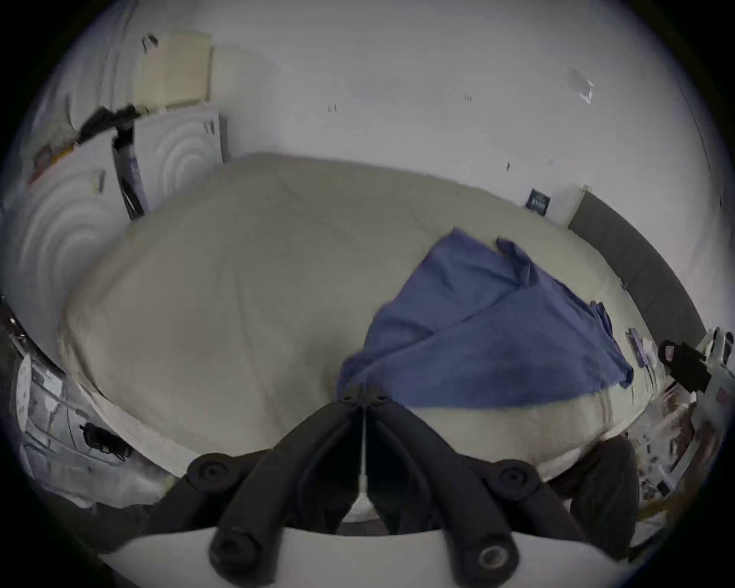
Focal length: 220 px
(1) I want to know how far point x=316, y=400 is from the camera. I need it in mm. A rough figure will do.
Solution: 194
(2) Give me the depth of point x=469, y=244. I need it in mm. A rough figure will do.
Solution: 414
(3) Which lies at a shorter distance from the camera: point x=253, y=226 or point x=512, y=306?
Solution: point x=512, y=306
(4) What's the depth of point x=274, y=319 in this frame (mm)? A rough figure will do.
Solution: 249
